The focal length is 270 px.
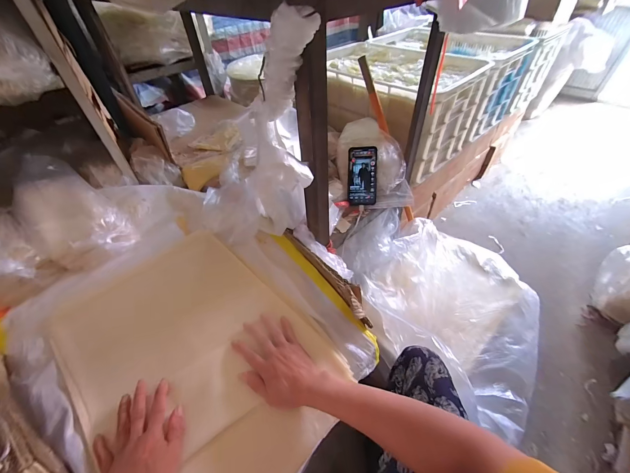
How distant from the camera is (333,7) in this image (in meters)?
0.34

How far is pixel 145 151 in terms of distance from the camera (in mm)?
809

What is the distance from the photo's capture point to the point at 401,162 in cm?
70.9

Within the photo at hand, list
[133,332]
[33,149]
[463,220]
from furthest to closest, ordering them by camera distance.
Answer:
1. [463,220]
2. [33,149]
3. [133,332]

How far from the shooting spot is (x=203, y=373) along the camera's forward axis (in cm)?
42.9

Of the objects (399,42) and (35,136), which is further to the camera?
(399,42)

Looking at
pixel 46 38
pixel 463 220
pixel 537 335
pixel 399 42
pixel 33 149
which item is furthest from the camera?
pixel 463 220

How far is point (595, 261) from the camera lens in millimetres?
1068

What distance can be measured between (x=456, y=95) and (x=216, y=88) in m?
1.11

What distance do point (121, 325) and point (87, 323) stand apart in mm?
66

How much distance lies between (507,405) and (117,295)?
91.6 cm

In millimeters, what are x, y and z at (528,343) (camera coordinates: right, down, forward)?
(580, 290, 731)

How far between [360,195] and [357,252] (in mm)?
174

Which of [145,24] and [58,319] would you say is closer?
[58,319]

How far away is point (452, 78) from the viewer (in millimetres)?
897

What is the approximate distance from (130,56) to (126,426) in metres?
1.40

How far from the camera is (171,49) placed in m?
1.15

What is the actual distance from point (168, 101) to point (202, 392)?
2012 millimetres

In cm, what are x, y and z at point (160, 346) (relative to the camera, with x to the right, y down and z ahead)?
(-26.6, 19.0, 46.4)

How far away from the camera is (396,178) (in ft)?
2.31

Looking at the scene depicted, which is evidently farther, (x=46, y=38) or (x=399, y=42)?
(x=399, y=42)

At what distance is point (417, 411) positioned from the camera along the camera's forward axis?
0.31 metres

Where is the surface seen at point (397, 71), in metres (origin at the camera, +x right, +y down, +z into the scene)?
(0.298, -0.595, 0.970)
